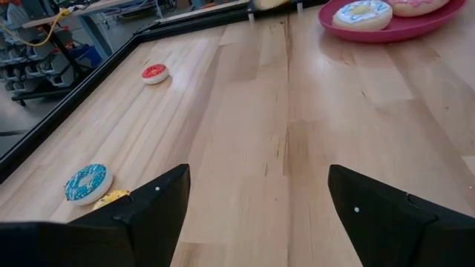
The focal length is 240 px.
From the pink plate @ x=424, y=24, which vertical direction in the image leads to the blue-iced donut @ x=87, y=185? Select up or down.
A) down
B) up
A
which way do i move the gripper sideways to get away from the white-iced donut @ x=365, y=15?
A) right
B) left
B
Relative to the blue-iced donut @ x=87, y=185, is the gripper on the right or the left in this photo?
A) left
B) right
B
